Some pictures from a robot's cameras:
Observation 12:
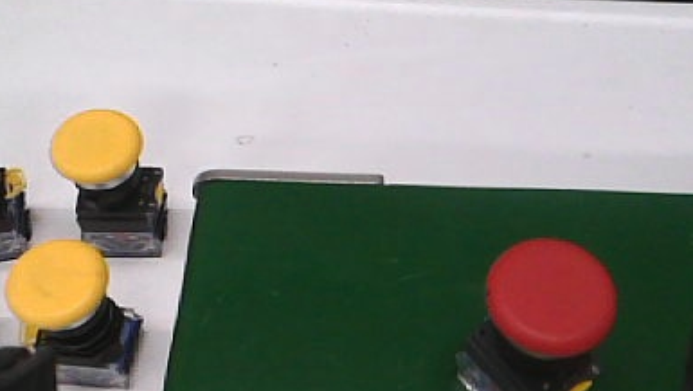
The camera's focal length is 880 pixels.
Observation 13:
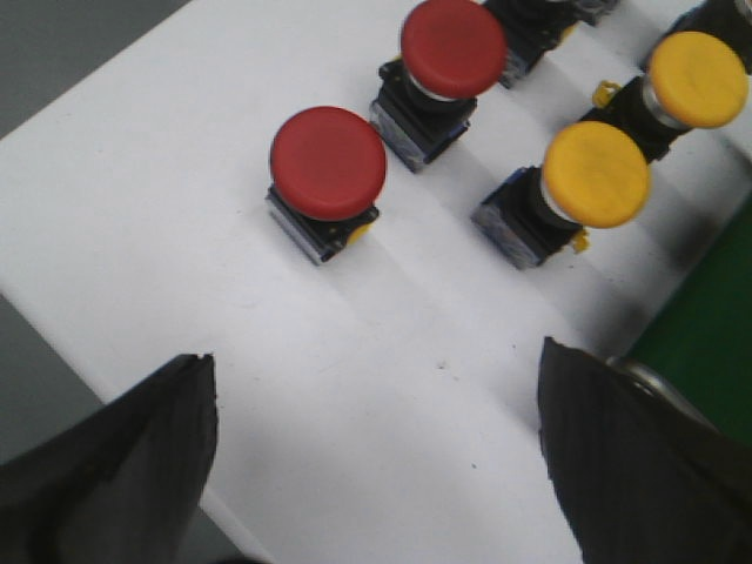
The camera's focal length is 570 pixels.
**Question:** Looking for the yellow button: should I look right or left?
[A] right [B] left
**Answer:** A

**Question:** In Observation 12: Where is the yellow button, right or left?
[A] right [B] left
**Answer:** B

